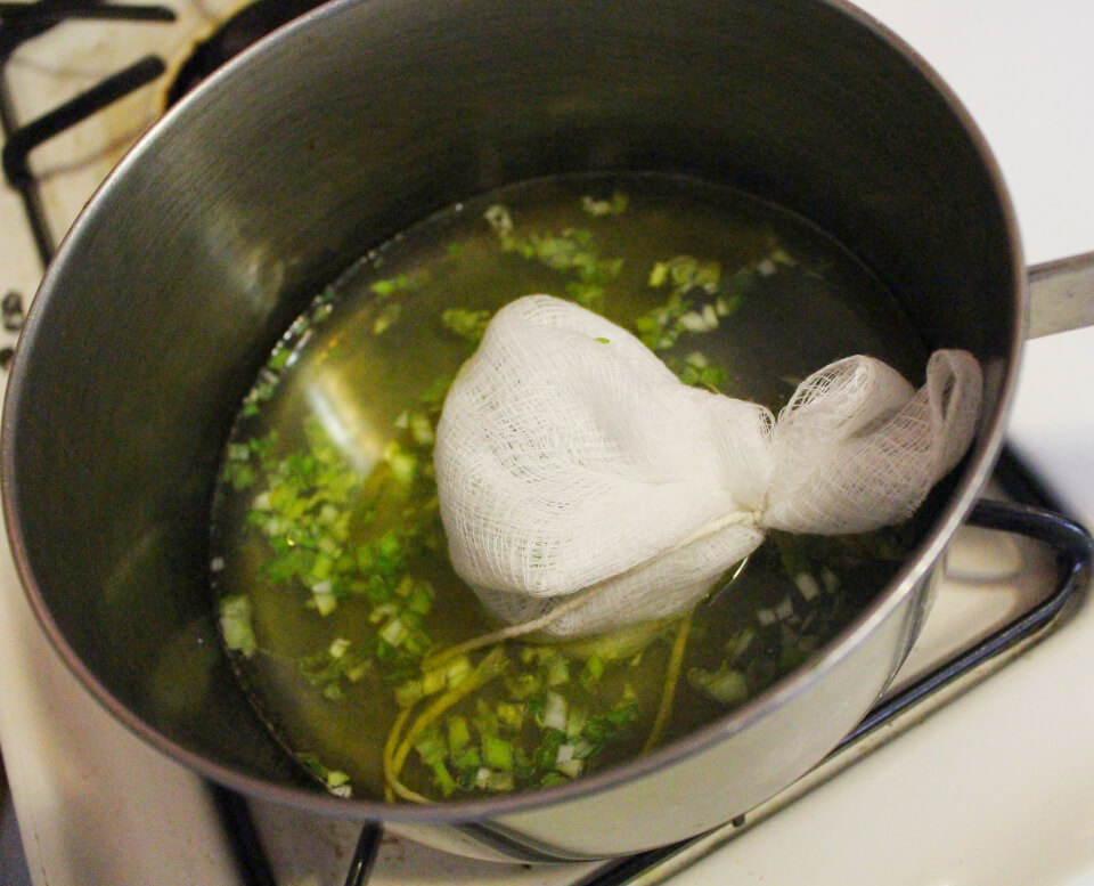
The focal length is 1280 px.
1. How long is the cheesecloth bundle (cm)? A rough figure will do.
12 centimeters.
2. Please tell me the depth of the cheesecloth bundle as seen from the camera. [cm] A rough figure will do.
27 centimeters.
